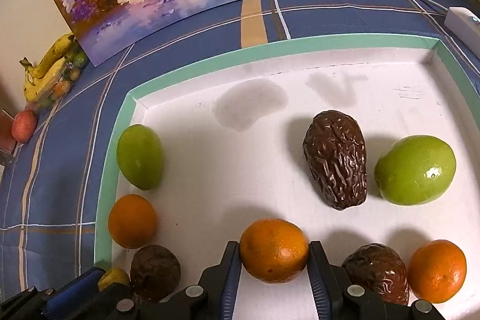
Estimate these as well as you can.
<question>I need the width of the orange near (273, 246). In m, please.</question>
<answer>0.034 metres</answer>
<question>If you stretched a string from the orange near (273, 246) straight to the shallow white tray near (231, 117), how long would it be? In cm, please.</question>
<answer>11.1 centimetres</answer>
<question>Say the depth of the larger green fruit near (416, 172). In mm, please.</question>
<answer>102 millimetres</answer>
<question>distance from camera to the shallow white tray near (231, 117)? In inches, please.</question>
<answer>6.8 inches</answer>
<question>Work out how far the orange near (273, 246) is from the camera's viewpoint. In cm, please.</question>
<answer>10.5 centimetres</answer>
